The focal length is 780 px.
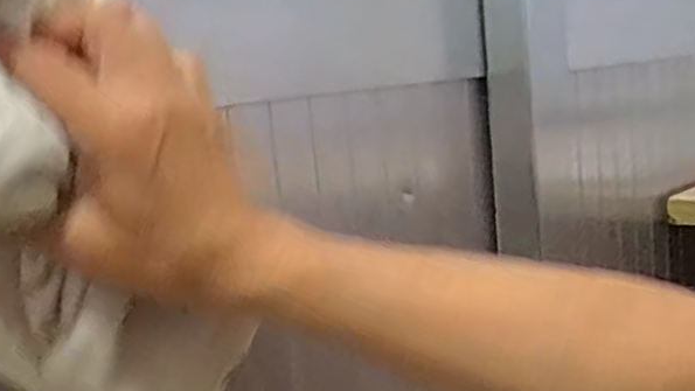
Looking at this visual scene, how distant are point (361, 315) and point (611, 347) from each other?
0.303 feet

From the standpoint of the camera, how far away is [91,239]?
0.925 ft

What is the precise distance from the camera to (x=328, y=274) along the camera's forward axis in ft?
0.97

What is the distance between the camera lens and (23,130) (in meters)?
0.26

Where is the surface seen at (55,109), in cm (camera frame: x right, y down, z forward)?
(-10.3, -3.0, 27.4)

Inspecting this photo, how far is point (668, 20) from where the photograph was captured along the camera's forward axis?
0.64m

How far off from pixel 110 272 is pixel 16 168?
0.05 meters

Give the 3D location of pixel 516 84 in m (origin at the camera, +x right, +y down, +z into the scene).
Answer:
(0.126, -0.082, 0.582)

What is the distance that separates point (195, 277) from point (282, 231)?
0.04 m

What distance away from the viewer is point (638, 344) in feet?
0.92

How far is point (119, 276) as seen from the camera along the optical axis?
28.8 cm

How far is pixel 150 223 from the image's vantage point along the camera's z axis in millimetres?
281

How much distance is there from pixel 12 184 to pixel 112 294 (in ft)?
0.20

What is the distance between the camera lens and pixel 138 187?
10.92 inches

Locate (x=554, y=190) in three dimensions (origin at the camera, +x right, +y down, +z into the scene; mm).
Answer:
(182, -3, 683)

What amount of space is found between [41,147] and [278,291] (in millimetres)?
99

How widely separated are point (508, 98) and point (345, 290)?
0.34 meters

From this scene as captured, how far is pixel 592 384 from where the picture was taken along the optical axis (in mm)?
282
